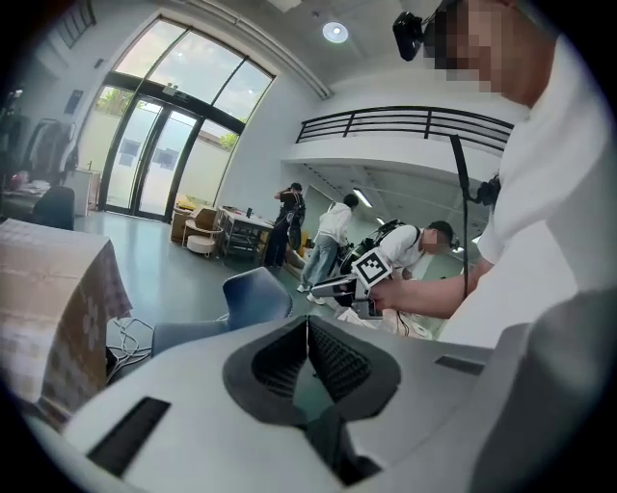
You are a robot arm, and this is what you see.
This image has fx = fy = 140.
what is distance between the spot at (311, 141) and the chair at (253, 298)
It's about 11.5 feet.
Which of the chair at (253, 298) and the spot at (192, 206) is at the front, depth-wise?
The chair at (253, 298) is closer.
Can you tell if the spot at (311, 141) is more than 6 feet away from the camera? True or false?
true
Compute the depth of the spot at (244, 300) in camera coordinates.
2.0 feet, roughly.
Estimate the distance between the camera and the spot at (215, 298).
Close to 4.5 feet.
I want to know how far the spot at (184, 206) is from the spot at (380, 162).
Close to 12.4 feet.
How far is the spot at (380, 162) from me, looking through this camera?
Looks like 6.5 feet.
